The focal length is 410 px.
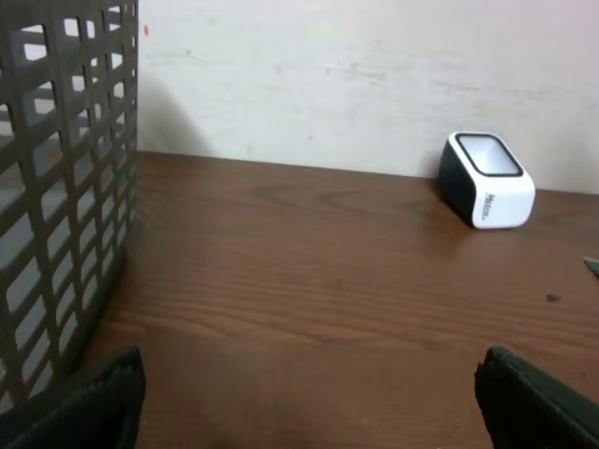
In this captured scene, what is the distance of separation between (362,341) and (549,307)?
200mm

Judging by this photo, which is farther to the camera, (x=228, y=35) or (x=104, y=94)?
(x=228, y=35)

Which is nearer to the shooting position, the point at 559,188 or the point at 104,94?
the point at 104,94

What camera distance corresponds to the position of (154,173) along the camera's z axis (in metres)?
0.545

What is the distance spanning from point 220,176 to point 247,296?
0.243m

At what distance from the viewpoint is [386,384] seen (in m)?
0.293

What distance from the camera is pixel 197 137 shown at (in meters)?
0.592

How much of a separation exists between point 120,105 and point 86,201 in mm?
81

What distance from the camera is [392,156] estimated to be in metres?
0.603

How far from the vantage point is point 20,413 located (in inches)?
2.56

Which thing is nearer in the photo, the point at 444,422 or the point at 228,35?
the point at 444,422

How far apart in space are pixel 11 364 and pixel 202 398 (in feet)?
0.406

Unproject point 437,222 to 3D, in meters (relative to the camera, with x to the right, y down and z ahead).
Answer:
(0.173, -0.002, 0.506)

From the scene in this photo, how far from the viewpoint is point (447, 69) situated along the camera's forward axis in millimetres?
540

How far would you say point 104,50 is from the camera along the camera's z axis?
0.244 meters

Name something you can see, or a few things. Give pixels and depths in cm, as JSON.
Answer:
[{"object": "scanner", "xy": [489, 181], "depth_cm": 47.5}, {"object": "wall", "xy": [318, 87], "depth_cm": 55.4}]

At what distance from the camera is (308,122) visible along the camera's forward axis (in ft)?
1.900

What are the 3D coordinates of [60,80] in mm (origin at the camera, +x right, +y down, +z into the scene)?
(-112, -68, 191)
